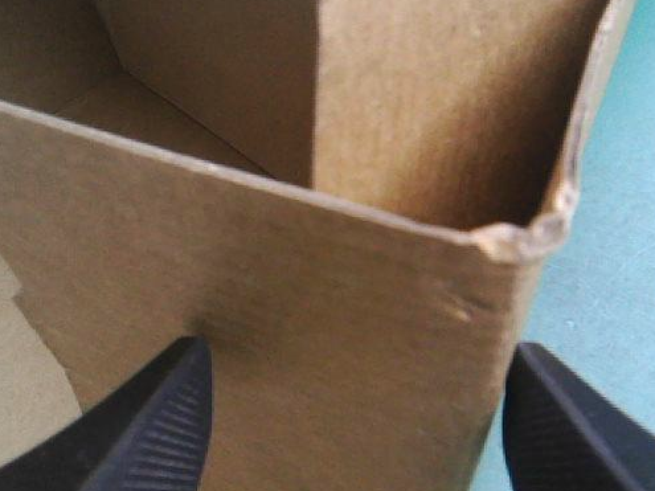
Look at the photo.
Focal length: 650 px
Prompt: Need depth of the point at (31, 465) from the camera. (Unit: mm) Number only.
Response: 80

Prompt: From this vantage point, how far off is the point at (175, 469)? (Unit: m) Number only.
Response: 0.104

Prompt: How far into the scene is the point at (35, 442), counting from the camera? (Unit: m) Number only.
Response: 0.263

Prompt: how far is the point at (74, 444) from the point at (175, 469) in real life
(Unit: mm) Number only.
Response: 23

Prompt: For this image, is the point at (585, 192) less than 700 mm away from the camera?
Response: yes

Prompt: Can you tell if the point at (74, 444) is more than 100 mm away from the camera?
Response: no

